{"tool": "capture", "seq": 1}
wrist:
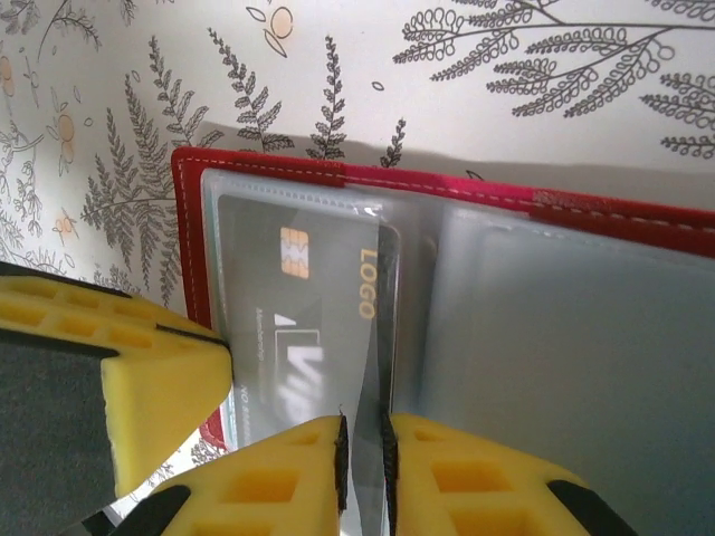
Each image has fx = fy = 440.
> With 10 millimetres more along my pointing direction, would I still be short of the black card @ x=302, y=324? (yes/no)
Yes.
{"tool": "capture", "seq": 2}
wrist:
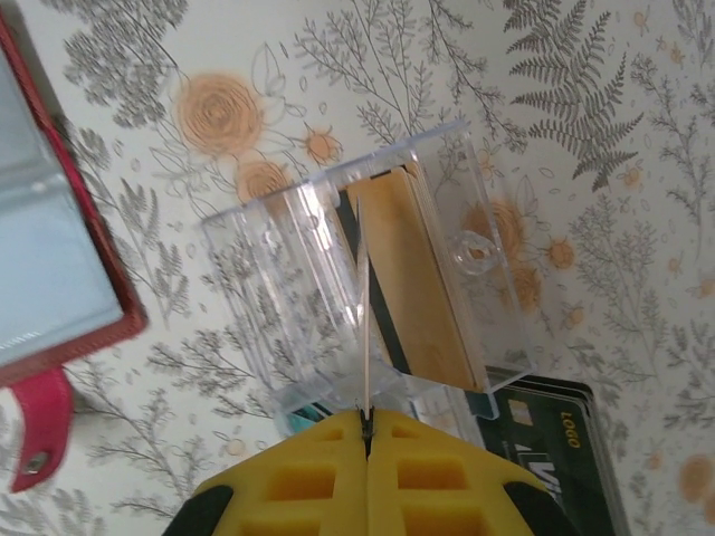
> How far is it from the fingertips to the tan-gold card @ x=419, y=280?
Around 77 millimetres.
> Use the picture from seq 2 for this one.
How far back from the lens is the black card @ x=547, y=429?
Around 167 millimetres.
